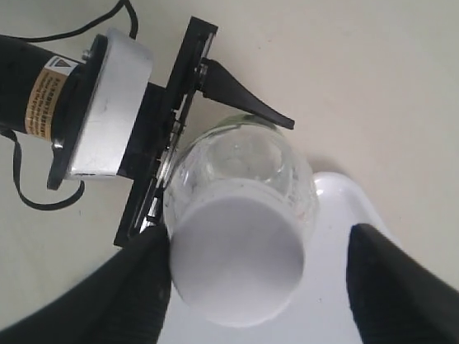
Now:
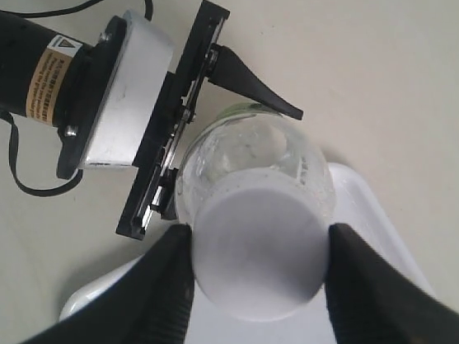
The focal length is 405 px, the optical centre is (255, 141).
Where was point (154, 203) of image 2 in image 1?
[150, 214]
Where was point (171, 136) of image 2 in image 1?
[166, 148]
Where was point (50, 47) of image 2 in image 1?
[47, 67]
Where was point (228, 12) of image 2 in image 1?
[216, 28]
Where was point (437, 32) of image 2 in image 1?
[432, 40]
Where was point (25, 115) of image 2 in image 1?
[25, 131]
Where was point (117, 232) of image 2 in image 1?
[115, 243]
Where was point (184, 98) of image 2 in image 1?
[177, 111]
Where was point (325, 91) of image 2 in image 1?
[321, 102]
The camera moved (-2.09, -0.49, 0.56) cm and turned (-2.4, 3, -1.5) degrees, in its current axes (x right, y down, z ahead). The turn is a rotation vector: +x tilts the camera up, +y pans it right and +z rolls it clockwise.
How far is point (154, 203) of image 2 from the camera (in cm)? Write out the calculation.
Match in image 1: (150, 214)
Lens distortion: small
Without the rotation = (150, 214) rotated by (2.4, -3, 1.5) degrees = (126, 195)
Parallax in x = 126 - 154 = -28 px
Pixels from centre = 126 - 255 = -129 px
Depth = (focal length * move right - pixels from centre * move ahead) / parallax = (405 * (-2.09) - (-129) * 0.56) / (-28) = (-846.45 - (-72.24)) / (-28) = -774.21 / (-28) = 27.7 cm
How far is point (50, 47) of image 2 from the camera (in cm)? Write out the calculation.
Match in image 1: (47, 67)
Lens distortion: small
Without the rotation = (47, 67) rotated by (2.4, -3, 1.5) degrees = (20, 41)
Parallax in x = 20 - 50 = -30 px
Pixels from centre = 20 - 255 = -235 px
Depth = (focal length * move right - pixels from centre * move ahead) / parallax = (405 * (-2.09) - (-235) * 0.56) / (-30) = (-846.45 - (-131.6)) / (-30) = -714.85 / (-30) = 23.8 cm
